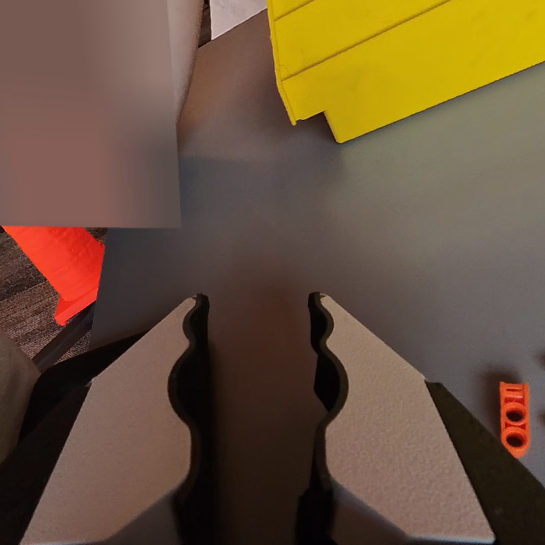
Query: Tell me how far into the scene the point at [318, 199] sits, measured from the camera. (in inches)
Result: ~9.4 in
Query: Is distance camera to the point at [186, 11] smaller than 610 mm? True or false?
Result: True
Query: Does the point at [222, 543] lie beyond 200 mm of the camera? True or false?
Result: False
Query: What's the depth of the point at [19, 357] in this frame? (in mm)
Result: ~231 mm
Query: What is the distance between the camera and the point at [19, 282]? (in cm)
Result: ~177.4 cm
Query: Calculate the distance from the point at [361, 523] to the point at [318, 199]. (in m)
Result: ~0.192 m
